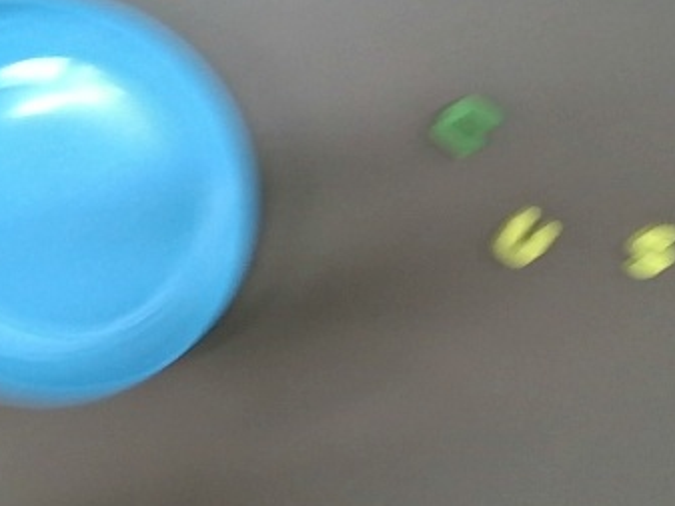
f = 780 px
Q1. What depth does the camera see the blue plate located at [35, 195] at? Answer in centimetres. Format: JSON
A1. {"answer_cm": 37.2}

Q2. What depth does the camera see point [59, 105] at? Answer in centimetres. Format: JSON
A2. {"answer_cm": 36.3}

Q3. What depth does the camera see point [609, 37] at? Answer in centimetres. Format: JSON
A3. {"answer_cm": 39.9}

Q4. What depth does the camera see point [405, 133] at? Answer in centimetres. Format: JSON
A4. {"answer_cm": 39.7}

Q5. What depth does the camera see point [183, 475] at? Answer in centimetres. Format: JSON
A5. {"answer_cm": 42.7}

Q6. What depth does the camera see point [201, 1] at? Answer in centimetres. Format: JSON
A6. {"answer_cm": 36.7}

